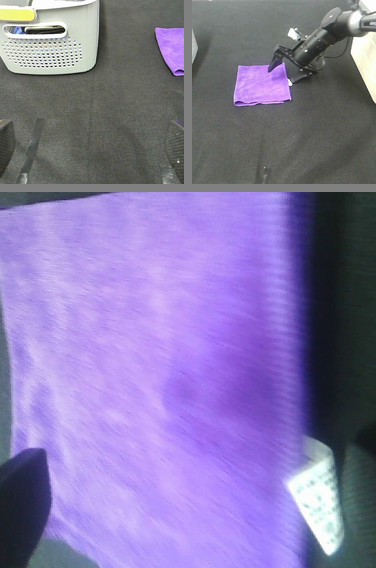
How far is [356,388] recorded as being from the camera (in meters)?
0.129

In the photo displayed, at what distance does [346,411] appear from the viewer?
13.1cm

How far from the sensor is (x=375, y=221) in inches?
4.67

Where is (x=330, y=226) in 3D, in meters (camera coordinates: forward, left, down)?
(0.125, -0.036, -0.038)

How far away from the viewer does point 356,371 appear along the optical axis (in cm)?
12.8

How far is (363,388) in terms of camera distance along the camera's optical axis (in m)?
0.127

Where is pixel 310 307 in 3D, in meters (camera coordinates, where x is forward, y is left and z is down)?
(0.131, -0.032, -0.019)

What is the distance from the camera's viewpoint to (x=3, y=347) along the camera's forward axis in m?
0.238

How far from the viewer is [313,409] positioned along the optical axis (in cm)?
13.6

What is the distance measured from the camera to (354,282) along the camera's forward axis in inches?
4.88

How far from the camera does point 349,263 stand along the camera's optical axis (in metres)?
0.124

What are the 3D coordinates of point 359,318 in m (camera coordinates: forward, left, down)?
(0.125, -0.043, -0.015)
